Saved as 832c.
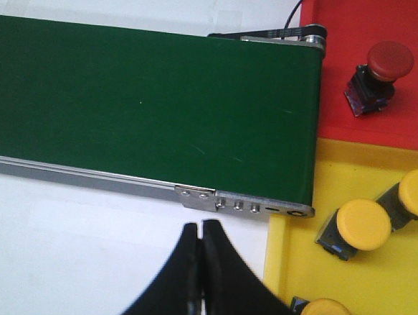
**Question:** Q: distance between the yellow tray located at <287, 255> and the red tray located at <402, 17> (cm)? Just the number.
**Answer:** 30.8

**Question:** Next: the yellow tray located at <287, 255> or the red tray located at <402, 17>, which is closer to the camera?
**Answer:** yellow tray

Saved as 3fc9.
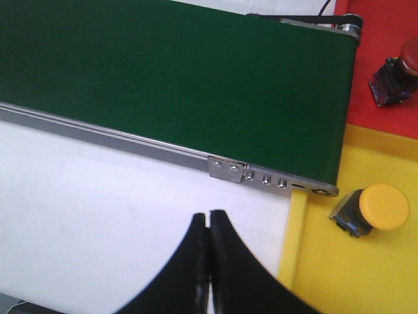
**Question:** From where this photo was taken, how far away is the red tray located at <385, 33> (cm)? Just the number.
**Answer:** 39.6

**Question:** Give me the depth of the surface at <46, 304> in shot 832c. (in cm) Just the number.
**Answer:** 32.9

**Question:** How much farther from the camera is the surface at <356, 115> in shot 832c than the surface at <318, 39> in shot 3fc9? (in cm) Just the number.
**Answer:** 5.8

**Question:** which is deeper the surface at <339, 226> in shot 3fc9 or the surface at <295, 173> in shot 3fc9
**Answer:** surface at <339, 226> in shot 3fc9

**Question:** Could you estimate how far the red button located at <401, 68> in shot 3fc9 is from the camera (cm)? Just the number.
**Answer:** 31.2

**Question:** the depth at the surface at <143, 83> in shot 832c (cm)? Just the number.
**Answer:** 32.5

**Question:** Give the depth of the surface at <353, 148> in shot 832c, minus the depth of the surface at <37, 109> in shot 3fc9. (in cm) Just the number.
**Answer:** 4.6

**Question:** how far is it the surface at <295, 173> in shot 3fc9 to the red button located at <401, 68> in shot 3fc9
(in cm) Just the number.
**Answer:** 15.3

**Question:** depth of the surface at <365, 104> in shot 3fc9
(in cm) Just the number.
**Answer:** 36.8

